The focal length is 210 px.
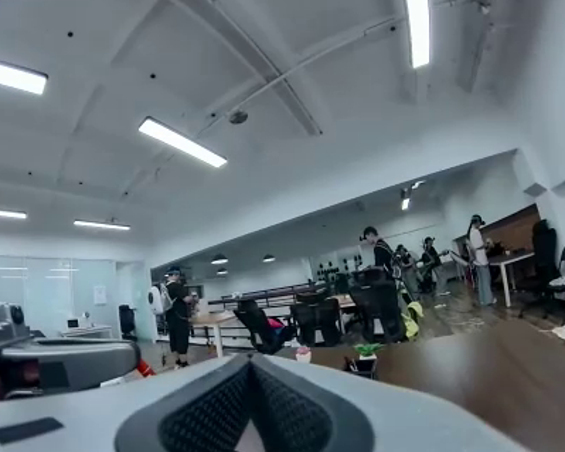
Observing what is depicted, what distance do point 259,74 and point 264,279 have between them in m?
4.58

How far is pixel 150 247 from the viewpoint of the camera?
5544 mm

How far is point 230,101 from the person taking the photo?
2817 millimetres

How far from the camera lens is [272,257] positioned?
5.61 m

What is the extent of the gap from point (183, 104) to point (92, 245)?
168.25 inches

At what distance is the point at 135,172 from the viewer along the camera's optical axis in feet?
12.16

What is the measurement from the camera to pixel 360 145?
3248mm

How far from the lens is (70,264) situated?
3.50 m

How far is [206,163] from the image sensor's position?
4049mm

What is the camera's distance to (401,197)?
16.374ft

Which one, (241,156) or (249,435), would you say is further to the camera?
(241,156)

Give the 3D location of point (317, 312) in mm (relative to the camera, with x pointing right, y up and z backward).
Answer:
(394, -910, -2170)

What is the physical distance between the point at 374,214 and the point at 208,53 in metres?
4.77

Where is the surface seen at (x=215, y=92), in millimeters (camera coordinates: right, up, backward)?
(-852, 1846, -2623)

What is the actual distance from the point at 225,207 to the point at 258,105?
2.18 m

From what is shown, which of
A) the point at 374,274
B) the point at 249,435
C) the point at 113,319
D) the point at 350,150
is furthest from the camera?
the point at 113,319

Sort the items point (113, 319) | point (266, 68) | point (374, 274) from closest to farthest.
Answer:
point (374, 274) → point (266, 68) → point (113, 319)

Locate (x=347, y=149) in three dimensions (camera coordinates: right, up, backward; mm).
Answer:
(1041, 1213, -3335)

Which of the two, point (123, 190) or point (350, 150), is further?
point (123, 190)

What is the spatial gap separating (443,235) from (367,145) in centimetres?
309.9

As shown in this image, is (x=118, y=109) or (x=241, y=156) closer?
(x=118, y=109)

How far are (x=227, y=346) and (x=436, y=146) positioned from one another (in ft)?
16.32

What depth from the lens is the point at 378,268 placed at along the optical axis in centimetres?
194.6
